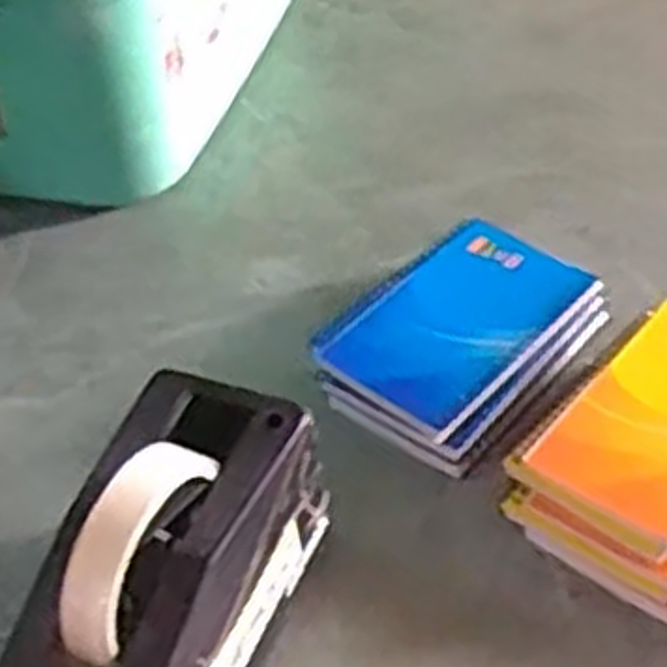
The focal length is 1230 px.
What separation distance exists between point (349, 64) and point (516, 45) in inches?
4.94

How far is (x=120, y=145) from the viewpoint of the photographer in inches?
30.45

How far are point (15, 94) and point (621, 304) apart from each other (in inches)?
15.54

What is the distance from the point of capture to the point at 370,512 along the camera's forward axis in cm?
58.8

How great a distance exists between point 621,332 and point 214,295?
23.1 centimetres

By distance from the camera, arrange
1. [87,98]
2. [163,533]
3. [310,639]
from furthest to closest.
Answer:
[87,98] → [310,639] → [163,533]

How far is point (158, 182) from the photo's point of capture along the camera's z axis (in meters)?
0.809

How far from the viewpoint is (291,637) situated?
1.779ft

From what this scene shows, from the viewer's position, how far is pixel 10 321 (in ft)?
2.392

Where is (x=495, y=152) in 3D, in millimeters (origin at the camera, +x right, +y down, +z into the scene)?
(101, -112, 767)

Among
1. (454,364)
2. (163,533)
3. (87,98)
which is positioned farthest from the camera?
(87,98)

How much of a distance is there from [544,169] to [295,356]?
0.211 m

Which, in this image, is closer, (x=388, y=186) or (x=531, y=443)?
(x=531, y=443)

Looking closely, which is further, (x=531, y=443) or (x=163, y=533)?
(x=531, y=443)

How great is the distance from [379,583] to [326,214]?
0.274m

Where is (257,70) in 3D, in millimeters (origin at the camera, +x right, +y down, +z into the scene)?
(-56, -194, 899)

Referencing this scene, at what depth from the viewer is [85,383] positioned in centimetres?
67.1

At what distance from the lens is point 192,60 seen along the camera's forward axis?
0.795 m

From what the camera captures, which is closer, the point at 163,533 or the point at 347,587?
the point at 163,533

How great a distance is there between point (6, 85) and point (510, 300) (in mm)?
352

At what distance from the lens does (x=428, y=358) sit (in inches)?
24.99

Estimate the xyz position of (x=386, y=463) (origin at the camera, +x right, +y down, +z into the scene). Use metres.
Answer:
(0.026, 0.063, 0.608)

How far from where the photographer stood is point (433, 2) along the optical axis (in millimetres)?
945
